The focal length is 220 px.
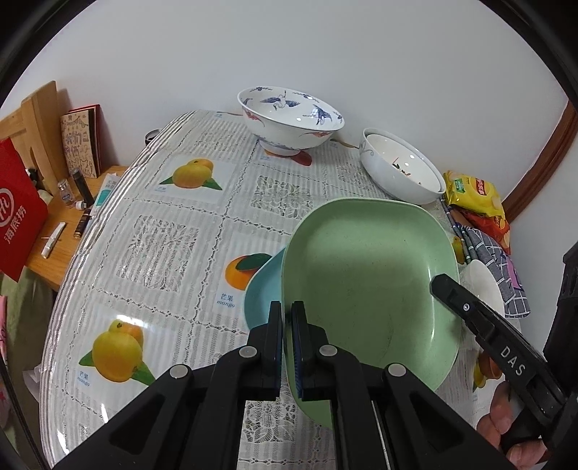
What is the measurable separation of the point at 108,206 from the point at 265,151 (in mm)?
257

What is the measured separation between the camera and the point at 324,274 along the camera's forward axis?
15.3cm

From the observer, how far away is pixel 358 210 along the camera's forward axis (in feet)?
0.532

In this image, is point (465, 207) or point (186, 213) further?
point (465, 207)

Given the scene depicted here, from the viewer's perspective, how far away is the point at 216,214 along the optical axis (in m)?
0.248

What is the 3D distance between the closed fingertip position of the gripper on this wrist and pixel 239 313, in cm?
8.2

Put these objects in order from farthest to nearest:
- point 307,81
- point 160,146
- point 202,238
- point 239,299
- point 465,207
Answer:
point 465,207 > point 307,81 > point 160,146 > point 202,238 > point 239,299

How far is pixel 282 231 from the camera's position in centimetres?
25.9

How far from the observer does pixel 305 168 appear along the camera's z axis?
34.3 centimetres

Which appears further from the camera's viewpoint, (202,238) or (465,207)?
(465,207)

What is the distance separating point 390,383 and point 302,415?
144 mm

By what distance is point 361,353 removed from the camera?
13.9 centimetres

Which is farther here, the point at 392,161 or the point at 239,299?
the point at 392,161

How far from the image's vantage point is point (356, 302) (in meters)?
0.152

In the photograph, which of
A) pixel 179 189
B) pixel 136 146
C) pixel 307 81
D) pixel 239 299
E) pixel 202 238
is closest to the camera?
pixel 239 299

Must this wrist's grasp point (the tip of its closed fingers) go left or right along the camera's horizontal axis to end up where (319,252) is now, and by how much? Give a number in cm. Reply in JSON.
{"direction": "right", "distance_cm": 2.4}

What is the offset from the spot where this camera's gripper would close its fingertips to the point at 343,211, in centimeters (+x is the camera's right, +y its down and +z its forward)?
(4.3, -6.4, 2.9)

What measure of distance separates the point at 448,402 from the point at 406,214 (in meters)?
0.257

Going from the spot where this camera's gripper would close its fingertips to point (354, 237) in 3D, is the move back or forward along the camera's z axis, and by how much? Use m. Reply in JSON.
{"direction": "forward", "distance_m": 0.035}

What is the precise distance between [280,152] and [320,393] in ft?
1.140

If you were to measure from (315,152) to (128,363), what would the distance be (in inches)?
16.61

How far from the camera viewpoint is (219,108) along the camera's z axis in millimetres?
391

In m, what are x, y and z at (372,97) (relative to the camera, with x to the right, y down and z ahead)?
(0.180, -0.316, 0.351)

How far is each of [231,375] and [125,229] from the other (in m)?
0.230

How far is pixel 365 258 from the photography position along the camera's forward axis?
0.164m

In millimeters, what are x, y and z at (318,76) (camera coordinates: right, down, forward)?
(65, -341, 330)

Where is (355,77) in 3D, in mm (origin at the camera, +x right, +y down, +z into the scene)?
(137, -341, 321)
